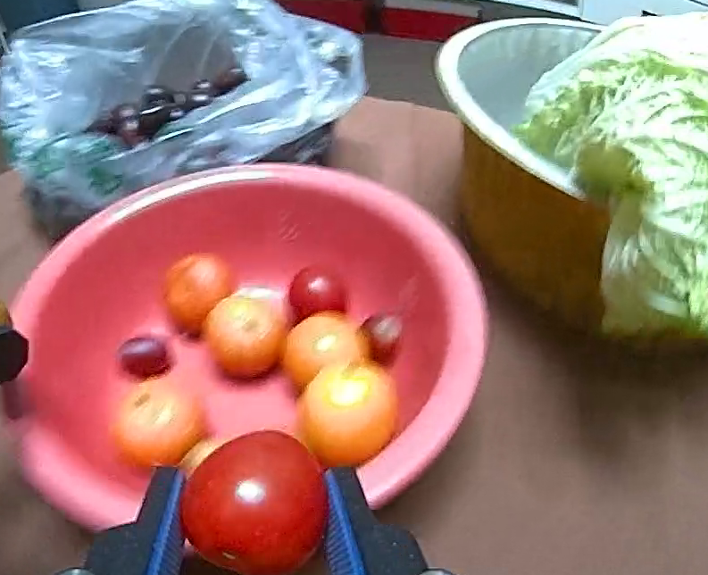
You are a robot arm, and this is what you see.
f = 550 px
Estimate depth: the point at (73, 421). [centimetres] 19.6 cm
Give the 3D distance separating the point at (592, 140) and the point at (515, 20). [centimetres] 21.3 cm
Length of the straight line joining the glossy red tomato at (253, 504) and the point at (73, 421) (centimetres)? 13.4 cm
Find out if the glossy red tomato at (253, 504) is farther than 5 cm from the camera Yes
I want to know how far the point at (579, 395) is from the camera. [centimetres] 24.9 cm
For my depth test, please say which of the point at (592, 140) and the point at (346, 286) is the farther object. The point at (346, 286)
